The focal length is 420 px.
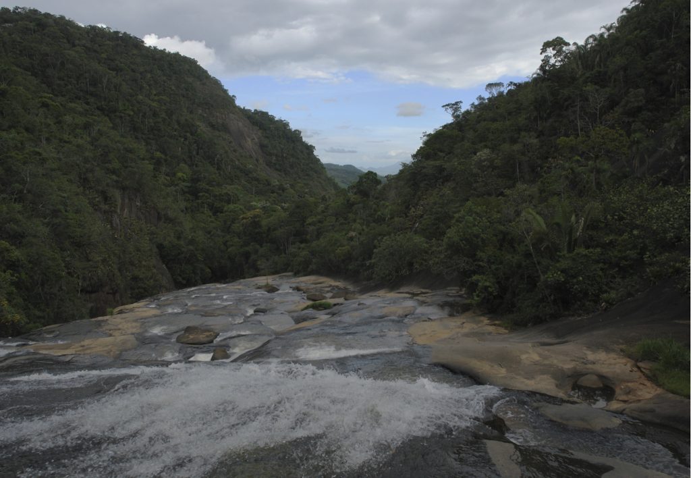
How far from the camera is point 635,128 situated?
90.0ft

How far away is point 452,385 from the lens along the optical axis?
9.63m

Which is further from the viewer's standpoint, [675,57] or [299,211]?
[299,211]

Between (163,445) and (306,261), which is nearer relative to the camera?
(163,445)

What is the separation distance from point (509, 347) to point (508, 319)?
5.23 meters

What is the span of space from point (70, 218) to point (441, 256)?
91.8ft

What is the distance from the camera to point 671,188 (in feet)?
47.0

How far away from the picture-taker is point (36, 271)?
24.9 m

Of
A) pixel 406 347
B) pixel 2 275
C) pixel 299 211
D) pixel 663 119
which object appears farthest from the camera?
pixel 299 211

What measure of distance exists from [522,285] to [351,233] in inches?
1224

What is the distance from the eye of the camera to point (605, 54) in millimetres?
39750

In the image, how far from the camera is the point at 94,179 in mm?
44656

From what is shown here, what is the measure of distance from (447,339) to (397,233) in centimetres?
2471

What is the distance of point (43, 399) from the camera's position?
9.30 m

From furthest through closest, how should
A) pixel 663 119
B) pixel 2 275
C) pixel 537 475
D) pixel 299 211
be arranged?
pixel 299 211 → pixel 663 119 → pixel 2 275 → pixel 537 475

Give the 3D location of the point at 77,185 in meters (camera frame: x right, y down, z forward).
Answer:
(-26.58, -5.32, 41.47)

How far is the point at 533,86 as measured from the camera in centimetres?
4409

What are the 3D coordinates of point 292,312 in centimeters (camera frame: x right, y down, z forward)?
(-313, 437, 2475)

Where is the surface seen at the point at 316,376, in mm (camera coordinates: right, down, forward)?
(-708, 3314, 10102)

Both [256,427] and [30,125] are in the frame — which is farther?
[30,125]

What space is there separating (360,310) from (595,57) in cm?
3760

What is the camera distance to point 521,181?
34719 millimetres

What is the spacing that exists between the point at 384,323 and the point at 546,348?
25.8ft
